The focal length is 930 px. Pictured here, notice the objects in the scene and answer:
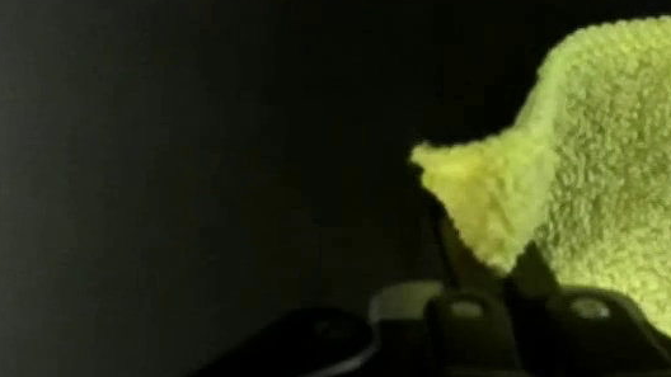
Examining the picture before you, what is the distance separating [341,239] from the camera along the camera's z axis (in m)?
0.19

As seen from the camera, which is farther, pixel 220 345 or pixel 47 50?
pixel 220 345

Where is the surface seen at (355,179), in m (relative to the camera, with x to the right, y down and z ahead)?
(0.004, -0.002, 0.181)

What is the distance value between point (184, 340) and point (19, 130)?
2.15 inches

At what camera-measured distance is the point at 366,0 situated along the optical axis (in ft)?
0.55

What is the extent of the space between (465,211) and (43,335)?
3.55 inches

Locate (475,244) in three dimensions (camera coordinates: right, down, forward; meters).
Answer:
(0.024, 0.009, 0.161)

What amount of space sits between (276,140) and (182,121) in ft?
0.06

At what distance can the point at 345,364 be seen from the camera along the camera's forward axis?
11.7cm

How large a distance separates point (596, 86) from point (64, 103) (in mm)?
98

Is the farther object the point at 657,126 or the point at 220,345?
the point at 220,345

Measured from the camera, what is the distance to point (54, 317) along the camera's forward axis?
189mm

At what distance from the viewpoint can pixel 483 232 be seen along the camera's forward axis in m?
0.16

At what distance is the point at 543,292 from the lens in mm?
139

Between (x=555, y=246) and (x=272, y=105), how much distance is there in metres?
0.06

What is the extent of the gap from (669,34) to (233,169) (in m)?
0.08

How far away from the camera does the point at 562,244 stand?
174 mm

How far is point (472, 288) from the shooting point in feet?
0.47

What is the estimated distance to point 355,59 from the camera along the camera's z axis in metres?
0.17

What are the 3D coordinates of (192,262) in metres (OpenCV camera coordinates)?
(-0.029, 0.015, 0.186)
